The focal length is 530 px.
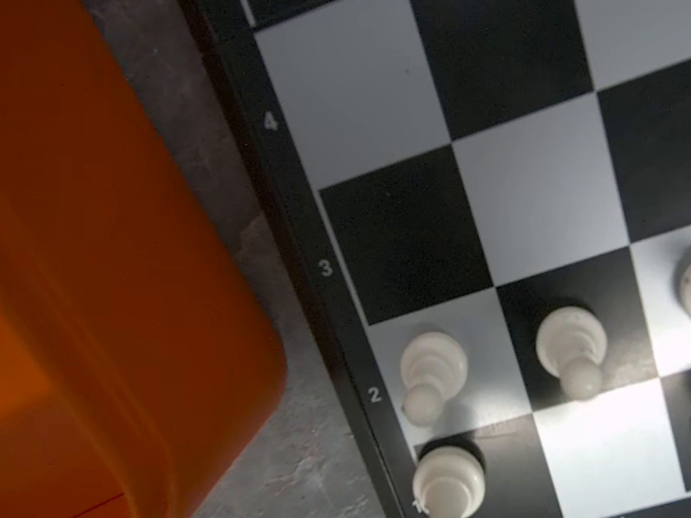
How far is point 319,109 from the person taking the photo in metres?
0.12

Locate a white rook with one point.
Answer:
(448, 481)

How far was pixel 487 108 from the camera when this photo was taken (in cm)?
10.9

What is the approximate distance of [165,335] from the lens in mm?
117

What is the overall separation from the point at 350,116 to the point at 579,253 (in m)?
0.06

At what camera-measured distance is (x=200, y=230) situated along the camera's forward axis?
14.4cm

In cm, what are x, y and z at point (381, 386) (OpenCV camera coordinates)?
(1.0, 3.0, 13.0)

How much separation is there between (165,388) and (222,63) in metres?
0.06

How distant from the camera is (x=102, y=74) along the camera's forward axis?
140mm

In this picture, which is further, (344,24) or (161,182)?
(161,182)

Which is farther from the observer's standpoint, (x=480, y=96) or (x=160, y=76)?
(x=160, y=76)

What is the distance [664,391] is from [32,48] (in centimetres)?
15.0

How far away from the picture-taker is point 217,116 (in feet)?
0.47

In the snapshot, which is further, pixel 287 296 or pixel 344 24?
pixel 287 296

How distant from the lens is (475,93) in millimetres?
109

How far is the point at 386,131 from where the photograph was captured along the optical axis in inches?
4.58

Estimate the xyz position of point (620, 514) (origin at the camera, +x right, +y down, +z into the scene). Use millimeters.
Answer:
(70, 62, 119)

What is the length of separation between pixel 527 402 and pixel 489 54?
7.5cm
